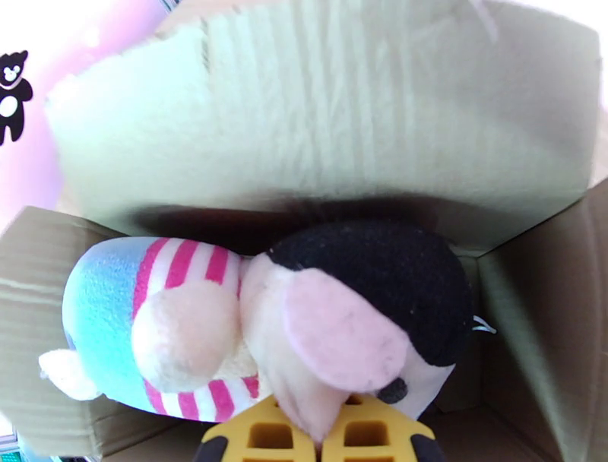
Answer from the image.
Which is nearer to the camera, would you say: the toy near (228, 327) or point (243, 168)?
The closer one is the toy near (228, 327).

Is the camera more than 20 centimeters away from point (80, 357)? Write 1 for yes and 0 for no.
0

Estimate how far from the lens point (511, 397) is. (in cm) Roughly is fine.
15 centimeters from the camera.

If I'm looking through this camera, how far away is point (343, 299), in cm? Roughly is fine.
That's 7 centimeters.

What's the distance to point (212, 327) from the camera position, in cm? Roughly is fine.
About 8 centimeters from the camera.

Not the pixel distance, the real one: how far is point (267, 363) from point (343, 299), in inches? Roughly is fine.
1 inch

